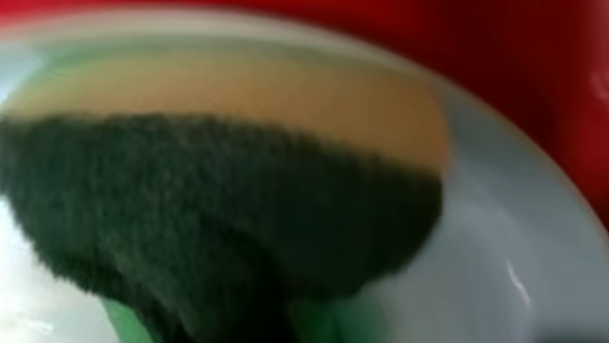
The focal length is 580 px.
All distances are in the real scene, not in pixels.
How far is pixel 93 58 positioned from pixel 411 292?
0.240 feet

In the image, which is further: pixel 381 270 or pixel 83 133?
pixel 381 270

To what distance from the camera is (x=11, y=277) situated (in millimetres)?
96

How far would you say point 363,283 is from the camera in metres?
0.11

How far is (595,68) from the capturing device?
117mm

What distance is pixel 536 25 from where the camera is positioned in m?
0.11

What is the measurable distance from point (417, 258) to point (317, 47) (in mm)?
44

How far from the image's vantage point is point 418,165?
0.10 metres

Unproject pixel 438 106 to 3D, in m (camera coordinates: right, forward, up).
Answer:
(0.024, 0.108, 0.012)

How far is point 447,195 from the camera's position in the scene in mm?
110

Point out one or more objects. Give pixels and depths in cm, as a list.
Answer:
- green-and-yellow sponge [220, 195]: 9.5 cm

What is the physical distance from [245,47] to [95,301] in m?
0.05

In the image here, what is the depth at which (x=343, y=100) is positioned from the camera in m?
0.10

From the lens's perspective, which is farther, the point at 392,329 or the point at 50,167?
the point at 392,329

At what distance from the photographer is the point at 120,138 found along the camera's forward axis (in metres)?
0.09

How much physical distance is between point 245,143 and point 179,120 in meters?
0.01

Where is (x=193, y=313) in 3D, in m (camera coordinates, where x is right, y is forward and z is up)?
(-0.018, 0.095, -0.023)
